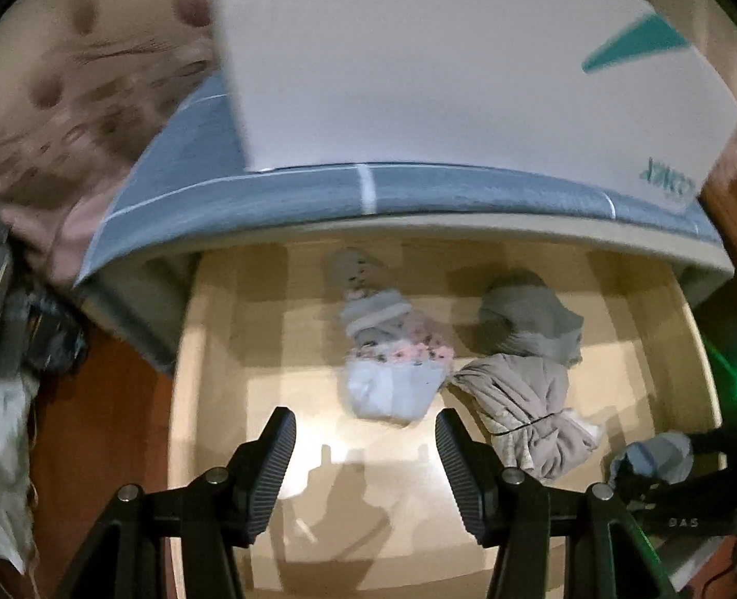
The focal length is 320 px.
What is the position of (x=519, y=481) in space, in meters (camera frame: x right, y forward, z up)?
(0.037, 0.062, -0.044)

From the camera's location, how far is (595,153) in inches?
4.79

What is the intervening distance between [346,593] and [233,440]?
0.419 ft

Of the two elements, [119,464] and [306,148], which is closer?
[306,148]

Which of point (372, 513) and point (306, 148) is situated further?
point (372, 513)

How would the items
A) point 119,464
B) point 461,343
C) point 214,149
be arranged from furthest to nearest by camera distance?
1. point 119,464
2. point 461,343
3. point 214,149

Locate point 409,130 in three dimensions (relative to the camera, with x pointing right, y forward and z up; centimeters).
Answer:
(1.7, 11.9, 7.1)

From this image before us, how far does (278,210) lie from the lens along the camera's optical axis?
109mm

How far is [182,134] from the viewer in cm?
15.1

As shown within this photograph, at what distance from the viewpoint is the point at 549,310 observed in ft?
0.703

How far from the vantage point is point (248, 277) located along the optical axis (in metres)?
0.244

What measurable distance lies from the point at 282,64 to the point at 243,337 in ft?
0.616

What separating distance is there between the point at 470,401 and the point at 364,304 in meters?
0.103

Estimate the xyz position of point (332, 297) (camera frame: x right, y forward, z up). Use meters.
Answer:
(-0.029, 0.251, 0.001)

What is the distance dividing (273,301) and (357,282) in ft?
0.226

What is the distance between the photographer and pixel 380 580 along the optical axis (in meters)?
0.143

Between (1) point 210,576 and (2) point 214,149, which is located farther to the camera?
(2) point 214,149

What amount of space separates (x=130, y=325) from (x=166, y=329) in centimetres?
3.0

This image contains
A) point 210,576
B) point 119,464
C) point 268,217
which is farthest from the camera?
point 119,464

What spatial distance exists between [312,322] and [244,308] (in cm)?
5.5

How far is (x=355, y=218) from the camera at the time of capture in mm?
111

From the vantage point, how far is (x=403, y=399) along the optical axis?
19.0 centimetres

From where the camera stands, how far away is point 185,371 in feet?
0.470
